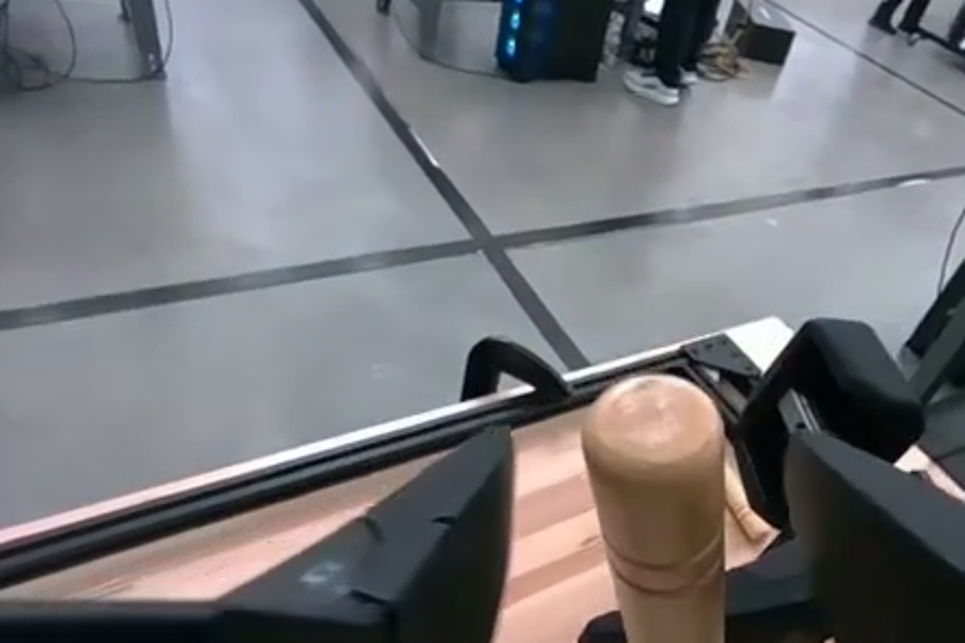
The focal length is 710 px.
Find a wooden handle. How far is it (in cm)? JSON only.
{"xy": [650, 437], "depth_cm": 8.8}
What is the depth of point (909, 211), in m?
3.266
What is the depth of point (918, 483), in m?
0.083
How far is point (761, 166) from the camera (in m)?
3.282
